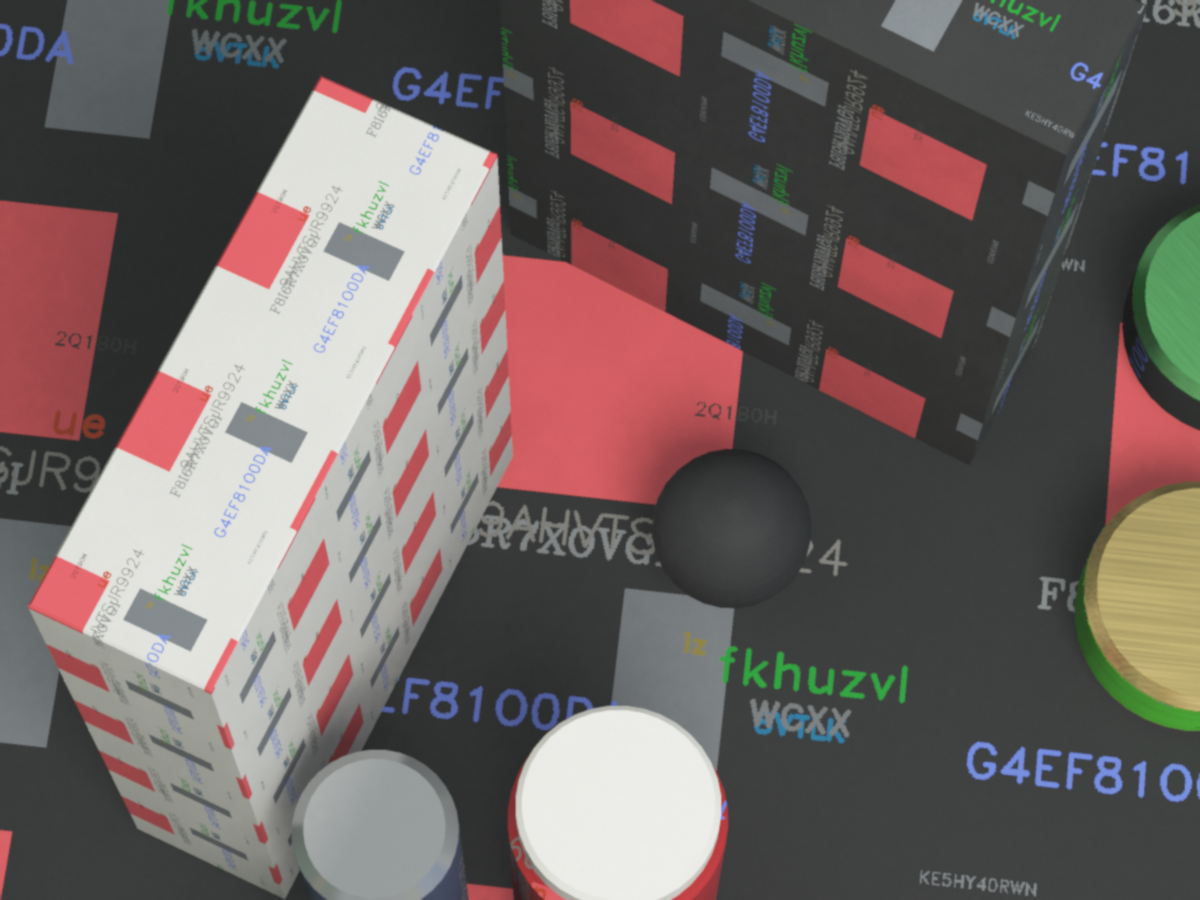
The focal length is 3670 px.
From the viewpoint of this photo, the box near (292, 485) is 1.05 m away.
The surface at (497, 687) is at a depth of 1.31 m.
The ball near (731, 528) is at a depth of 1.28 m.
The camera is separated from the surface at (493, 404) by 1.26 m.
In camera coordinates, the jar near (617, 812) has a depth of 1.15 m.
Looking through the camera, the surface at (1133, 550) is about 1.30 m away.
